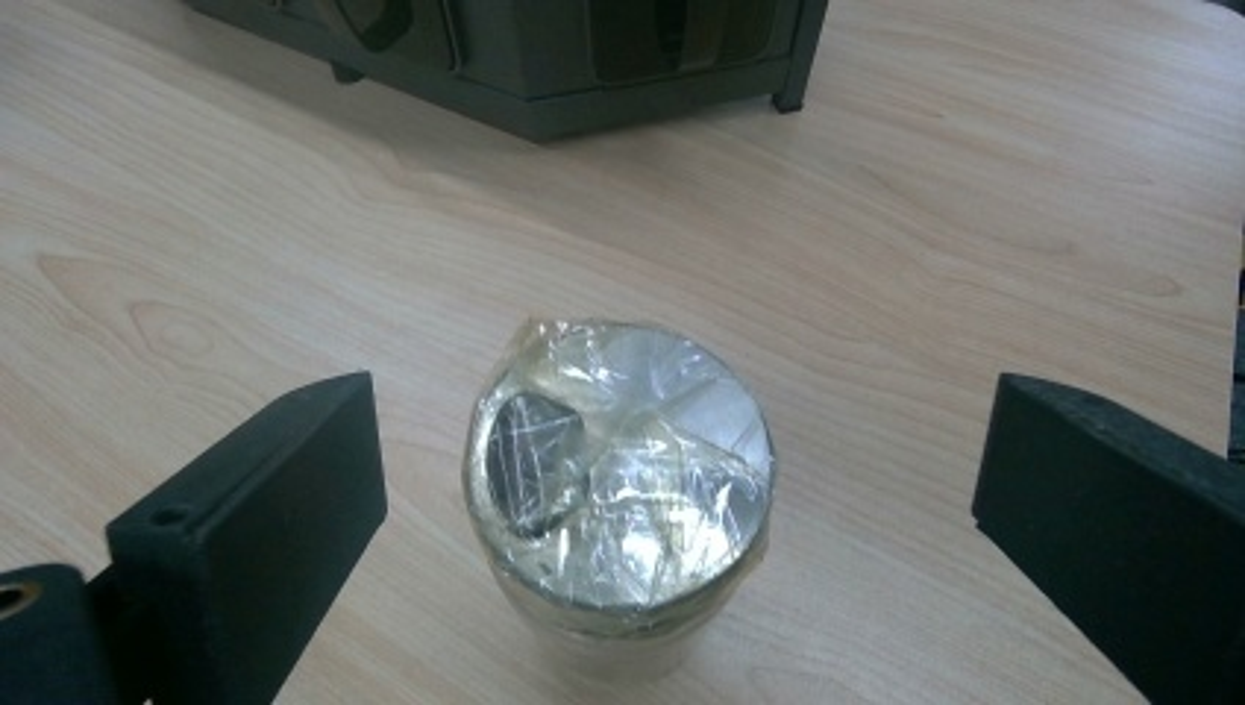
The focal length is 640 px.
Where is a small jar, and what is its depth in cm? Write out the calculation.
Position in the image: (621, 477)
Edge pixels: (602, 644), (631, 325)
Size in pixels = √((631 − 602)² + (644 − 325)²) = 320 px
Actual size ≈ 5.3 cm
Depth = focal length × actual size / size in pixels = 640 × 5.3 / 320 = 10.6 cm
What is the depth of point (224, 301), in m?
0.24
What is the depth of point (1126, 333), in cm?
23.5
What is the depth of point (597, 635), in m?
0.10
